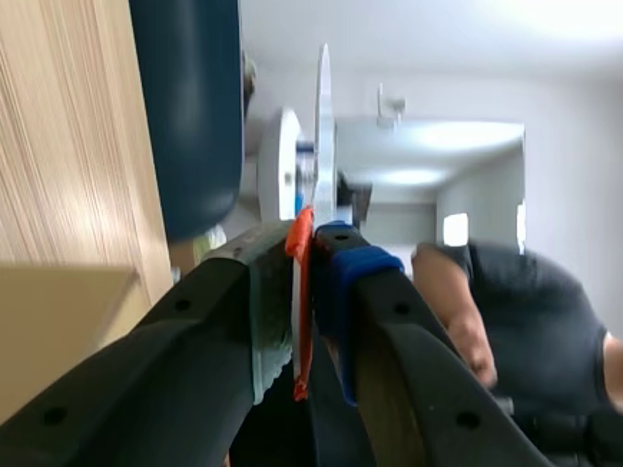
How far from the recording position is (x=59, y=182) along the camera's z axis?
36.3cm

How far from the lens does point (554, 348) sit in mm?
1033

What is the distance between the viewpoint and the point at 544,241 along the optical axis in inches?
102.63

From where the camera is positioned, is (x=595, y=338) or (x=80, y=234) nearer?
(x=80, y=234)

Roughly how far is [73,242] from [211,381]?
0.332 metres

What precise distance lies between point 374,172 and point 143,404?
115.91 inches

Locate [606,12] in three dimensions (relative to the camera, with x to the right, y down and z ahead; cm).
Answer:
(108.7, -81.8, 195.6)

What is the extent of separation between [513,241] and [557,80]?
810 millimetres

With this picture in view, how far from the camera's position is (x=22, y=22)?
31.5cm

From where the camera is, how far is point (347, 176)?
3002 mm

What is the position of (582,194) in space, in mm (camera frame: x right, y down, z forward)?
(1306, -190, 2595)

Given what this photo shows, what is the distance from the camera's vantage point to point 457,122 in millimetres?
2638

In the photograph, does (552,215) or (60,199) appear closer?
(60,199)

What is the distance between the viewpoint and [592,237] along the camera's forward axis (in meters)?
2.585

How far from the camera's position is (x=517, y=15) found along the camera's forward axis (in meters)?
2.041

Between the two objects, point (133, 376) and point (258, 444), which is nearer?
point (133, 376)

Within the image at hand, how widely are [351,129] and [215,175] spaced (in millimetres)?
2164

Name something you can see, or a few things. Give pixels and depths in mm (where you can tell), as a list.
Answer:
- disc [322,125]
- person [567,331]: 1043 mm
